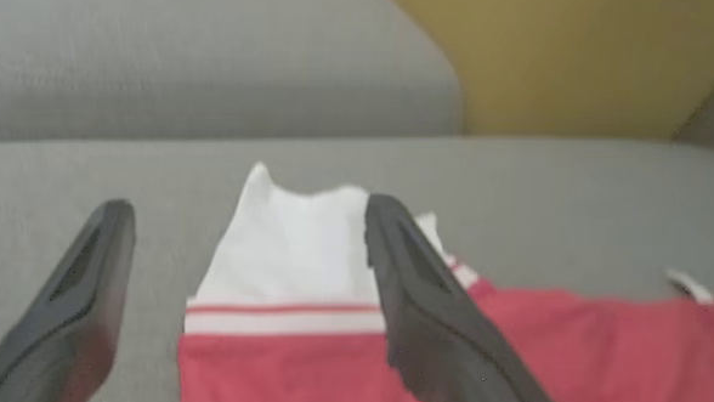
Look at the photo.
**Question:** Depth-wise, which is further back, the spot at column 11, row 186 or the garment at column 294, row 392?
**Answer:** the spot at column 11, row 186

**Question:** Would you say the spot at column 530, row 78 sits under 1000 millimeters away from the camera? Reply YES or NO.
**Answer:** YES

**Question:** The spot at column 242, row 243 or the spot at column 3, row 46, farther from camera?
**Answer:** The spot at column 3, row 46, it's more distant.

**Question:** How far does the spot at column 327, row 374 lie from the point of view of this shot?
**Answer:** Its depth is about 258 millimeters.

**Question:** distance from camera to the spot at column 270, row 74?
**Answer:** It's roughly 538 millimeters from the lens.

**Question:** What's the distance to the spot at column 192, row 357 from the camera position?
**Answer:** Maybe 242 millimeters.

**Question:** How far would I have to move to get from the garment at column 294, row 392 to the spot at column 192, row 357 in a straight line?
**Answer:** About 44 millimeters.

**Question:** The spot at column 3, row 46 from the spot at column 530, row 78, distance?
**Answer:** My estimate is 545 millimeters.

